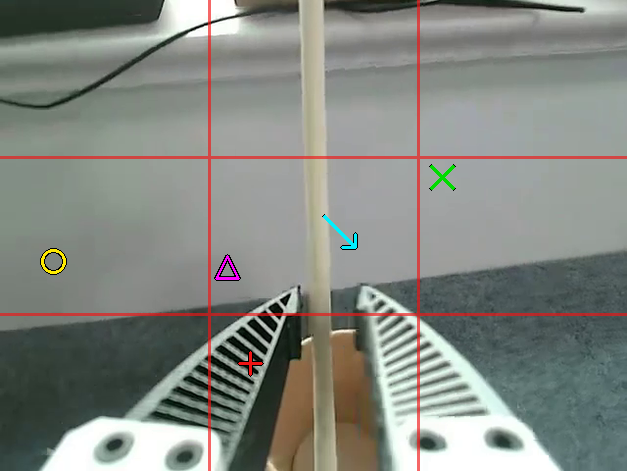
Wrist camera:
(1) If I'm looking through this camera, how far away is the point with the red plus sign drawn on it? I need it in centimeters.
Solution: 10.1 cm.
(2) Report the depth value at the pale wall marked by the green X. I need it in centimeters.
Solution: 38.2 cm.
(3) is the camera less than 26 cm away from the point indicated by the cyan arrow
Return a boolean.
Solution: False
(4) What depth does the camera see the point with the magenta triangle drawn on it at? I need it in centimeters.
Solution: 40.8 cm.
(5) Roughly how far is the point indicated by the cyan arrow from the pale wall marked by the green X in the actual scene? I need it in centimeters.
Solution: 10.2 cm.
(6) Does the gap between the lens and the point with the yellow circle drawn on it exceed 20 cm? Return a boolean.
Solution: True
